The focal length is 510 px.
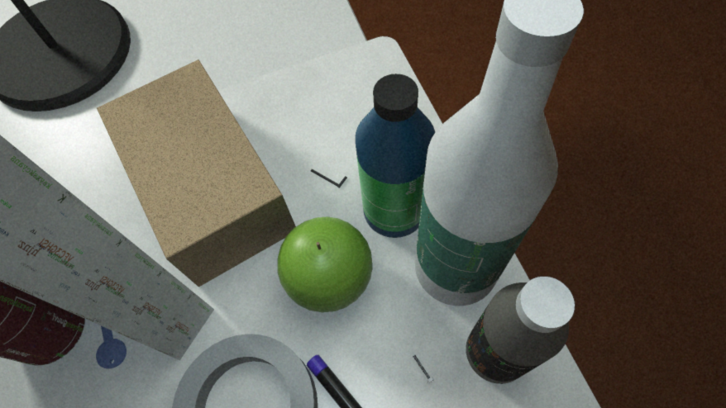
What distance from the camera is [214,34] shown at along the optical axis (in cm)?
61.1

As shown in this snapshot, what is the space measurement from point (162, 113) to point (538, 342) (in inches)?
14.51

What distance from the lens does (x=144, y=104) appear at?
0.471 metres

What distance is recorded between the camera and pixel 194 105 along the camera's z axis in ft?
1.535

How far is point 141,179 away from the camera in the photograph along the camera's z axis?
43.6 centimetres

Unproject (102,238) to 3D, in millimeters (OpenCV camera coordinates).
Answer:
(-148, 20, 289)

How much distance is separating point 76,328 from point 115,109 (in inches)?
7.82

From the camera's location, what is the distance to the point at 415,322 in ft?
1.466

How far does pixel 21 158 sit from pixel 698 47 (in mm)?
1775

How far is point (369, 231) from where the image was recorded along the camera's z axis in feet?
1.598

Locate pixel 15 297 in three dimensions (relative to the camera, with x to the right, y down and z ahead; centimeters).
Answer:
(-25.4, 6.9, 37.3)

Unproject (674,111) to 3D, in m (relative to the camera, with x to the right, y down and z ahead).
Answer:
(0.863, -0.257, 1.416)

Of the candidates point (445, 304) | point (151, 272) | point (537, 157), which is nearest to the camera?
point (537, 157)

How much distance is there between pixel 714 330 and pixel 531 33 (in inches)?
49.43

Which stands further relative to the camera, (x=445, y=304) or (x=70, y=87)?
(x=70, y=87)

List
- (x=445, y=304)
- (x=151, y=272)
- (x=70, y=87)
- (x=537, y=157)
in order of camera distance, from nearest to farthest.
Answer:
(x=537, y=157) → (x=151, y=272) → (x=445, y=304) → (x=70, y=87)

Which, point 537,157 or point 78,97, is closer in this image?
point 537,157

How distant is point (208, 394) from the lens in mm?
429

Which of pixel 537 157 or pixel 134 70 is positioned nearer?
pixel 537 157

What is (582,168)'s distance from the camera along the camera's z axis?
1.353m

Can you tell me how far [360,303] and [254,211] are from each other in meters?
0.126

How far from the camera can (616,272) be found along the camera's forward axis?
4.016ft

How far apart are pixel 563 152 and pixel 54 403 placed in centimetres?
127.6
